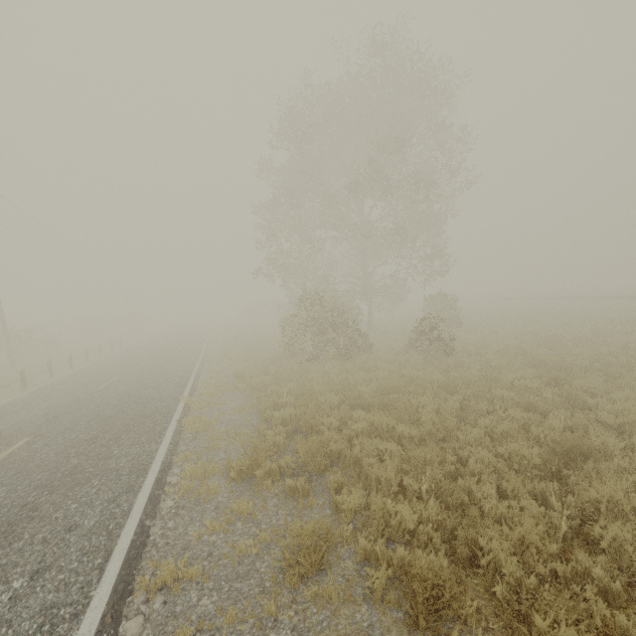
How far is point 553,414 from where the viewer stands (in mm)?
7691

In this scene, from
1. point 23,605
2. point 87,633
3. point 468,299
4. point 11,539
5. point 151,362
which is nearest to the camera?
point 87,633

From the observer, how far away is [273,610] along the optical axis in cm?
343

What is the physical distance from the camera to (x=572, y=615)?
282 cm

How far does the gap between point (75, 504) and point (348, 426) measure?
18.1 feet

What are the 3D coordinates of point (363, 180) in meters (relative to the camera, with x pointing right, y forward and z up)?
(2.53, 17.78, 7.70)

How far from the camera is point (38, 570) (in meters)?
4.02

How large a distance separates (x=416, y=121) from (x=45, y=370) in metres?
28.2

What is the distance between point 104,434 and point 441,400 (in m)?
9.05

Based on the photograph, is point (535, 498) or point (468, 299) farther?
point (468, 299)

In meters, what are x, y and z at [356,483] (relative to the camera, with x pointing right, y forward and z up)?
(0.68, 5.64, -2.94)

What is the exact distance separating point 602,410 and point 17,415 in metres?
16.8

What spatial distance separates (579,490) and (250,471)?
5.40m

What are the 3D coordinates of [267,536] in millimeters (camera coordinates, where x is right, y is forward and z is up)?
(-702, 4449, -3052)

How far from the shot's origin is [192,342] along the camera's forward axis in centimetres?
2806

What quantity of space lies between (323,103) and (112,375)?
64.0 feet

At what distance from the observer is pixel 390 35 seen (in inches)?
725

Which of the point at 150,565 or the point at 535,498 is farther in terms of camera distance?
the point at 535,498

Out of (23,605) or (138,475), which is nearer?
(23,605)

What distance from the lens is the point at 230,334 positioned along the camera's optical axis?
33.2 m

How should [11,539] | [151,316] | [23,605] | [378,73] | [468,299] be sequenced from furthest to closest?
[151,316] → [468,299] → [378,73] → [11,539] → [23,605]

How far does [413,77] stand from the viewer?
19688mm
